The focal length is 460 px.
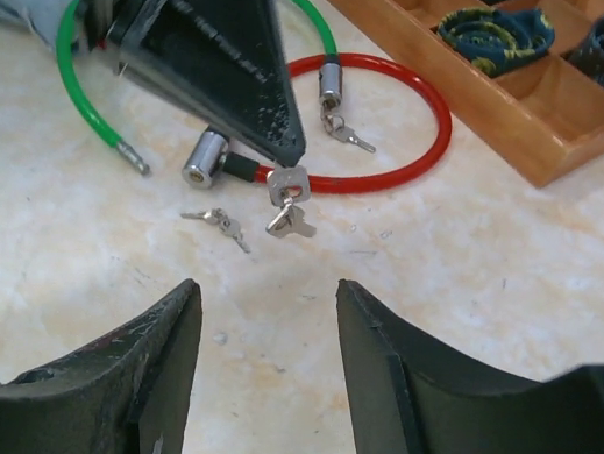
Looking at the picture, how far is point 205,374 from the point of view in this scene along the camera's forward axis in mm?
277

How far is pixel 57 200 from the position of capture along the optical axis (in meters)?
0.34

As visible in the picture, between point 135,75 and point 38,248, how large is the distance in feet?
0.66

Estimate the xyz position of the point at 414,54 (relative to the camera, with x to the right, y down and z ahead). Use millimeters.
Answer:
(109, -167, 445)

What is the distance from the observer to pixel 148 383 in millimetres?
83

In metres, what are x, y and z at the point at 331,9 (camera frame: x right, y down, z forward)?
(0.033, -0.246, 0.517)

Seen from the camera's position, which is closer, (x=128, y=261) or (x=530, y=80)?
(x=128, y=261)

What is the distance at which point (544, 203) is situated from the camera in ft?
1.26

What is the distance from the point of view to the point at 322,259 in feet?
1.09

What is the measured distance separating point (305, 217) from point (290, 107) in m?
0.17

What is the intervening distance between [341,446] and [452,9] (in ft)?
1.46

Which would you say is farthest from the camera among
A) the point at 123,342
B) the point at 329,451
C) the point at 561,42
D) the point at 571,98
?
the point at 561,42

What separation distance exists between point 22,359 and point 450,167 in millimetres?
350

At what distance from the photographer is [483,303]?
0.33 meters

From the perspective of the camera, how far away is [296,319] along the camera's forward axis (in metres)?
0.30

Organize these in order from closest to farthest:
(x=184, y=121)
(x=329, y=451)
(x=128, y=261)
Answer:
1. (x=329, y=451)
2. (x=128, y=261)
3. (x=184, y=121)

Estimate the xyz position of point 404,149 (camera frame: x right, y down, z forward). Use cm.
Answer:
(8.9, -6.7, 40.2)

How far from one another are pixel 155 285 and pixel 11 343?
94 millimetres

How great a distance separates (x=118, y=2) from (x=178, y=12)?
26mm

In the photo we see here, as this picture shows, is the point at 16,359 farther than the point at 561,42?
No

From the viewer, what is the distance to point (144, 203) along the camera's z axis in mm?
343

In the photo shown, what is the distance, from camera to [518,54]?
0.39 meters

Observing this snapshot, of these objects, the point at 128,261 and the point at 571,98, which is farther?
the point at 571,98
